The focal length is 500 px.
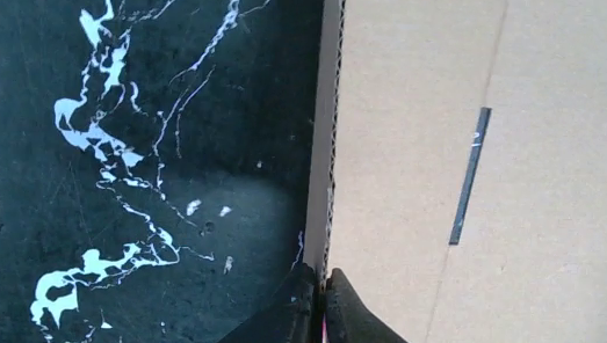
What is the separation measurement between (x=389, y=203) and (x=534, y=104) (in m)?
0.07

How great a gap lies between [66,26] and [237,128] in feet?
0.20

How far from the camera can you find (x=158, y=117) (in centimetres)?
17.2

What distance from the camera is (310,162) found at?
0.18 m

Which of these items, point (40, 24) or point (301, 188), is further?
point (301, 188)

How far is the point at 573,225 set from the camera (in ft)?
0.69

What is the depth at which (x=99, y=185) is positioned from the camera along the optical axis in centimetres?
17.8

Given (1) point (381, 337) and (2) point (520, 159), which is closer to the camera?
(1) point (381, 337)

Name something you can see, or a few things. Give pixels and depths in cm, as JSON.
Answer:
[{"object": "thin corrugated strip", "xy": [329, 106], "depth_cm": 17.6}, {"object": "sheet", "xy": [599, 106], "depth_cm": 19.0}]

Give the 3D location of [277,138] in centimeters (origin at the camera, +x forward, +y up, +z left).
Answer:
(18.0, 1.1, 0.9)

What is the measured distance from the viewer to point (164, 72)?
166mm

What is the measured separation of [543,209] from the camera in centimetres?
20.6

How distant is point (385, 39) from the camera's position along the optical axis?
0.17 m

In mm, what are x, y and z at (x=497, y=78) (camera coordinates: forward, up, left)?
(180, 33, -70)

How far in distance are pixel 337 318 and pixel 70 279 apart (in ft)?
0.44

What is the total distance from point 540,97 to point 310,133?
0.286 ft

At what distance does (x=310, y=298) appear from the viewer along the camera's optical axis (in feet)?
0.38

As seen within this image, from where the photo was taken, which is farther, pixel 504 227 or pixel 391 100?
pixel 504 227
